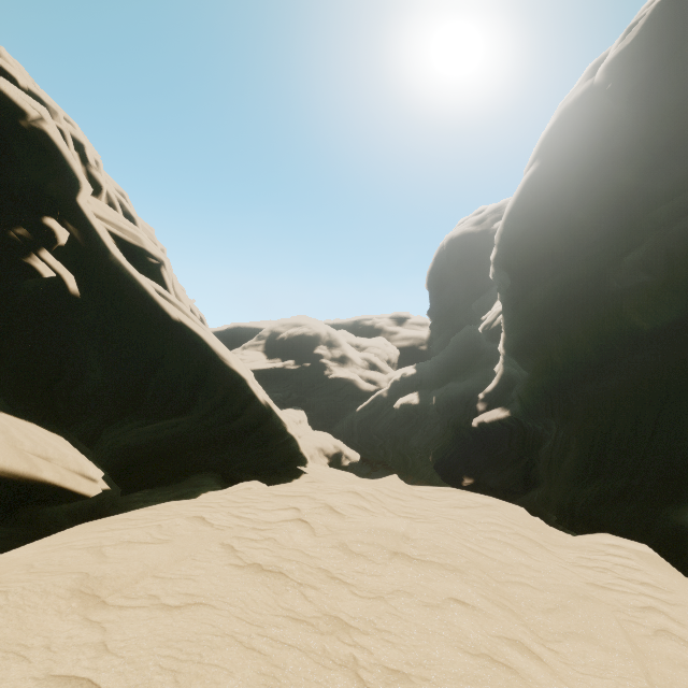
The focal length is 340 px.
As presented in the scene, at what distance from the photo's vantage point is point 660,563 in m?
5.05

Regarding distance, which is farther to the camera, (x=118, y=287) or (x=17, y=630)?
(x=118, y=287)

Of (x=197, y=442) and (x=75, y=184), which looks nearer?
(x=75, y=184)

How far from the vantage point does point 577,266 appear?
912 inches

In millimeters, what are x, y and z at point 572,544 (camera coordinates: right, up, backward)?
(3523, -3092, -5305)

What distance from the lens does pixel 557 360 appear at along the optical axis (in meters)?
24.6

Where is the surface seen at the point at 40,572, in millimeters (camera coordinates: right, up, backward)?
(-2364, -1778, -2678)

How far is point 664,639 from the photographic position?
344 centimetres

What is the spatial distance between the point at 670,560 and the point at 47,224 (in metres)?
22.3

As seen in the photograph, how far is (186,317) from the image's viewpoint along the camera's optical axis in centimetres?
1162

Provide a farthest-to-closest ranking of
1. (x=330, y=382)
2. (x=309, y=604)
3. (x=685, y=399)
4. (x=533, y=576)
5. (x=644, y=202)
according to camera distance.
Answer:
(x=330, y=382)
(x=644, y=202)
(x=685, y=399)
(x=533, y=576)
(x=309, y=604)

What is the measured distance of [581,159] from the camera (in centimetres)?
2267

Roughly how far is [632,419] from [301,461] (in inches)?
691

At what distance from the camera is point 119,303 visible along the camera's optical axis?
9.77 meters

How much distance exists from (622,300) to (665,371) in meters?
4.69

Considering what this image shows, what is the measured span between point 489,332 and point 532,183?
22.9 metres

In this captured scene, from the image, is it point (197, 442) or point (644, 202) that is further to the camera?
point (644, 202)

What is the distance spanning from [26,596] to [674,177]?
90.0 ft

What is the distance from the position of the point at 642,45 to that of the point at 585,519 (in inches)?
1007

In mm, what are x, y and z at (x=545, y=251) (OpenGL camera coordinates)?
(15601, 7197, -26625)

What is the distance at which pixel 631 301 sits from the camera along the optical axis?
1927 centimetres

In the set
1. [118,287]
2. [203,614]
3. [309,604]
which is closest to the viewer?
[203,614]

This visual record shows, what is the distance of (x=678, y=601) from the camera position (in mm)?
4059
